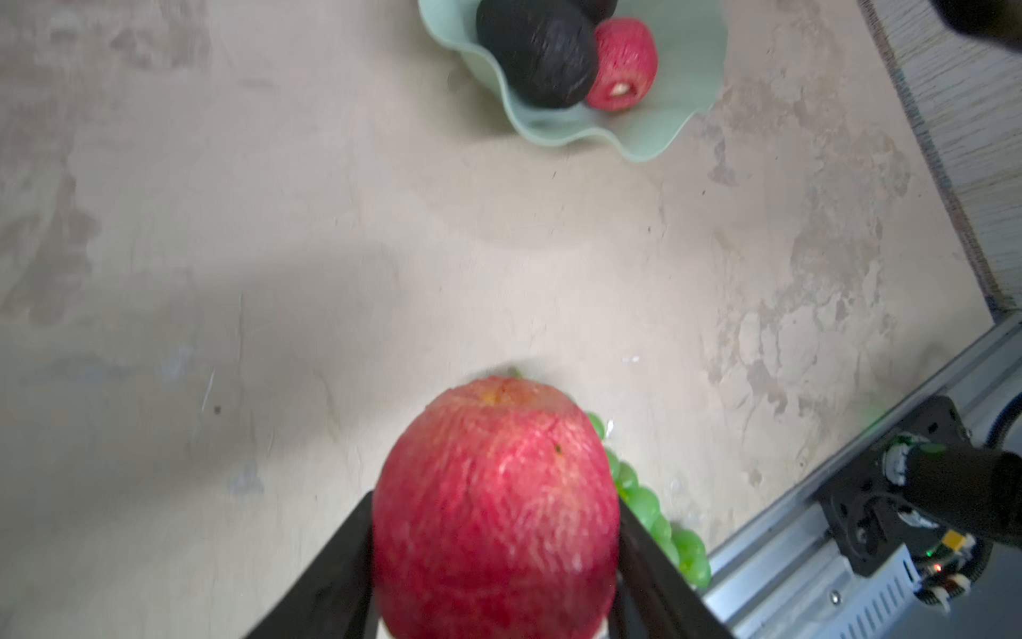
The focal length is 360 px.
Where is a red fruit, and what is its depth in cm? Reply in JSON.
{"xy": [495, 500], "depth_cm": 6.7}
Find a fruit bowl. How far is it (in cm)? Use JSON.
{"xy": [686, 23], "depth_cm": 26.8}
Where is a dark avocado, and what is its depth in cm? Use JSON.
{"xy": [537, 36], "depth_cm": 22.4}
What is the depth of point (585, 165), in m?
0.284
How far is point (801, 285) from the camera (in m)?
0.328
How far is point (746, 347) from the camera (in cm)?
30.0
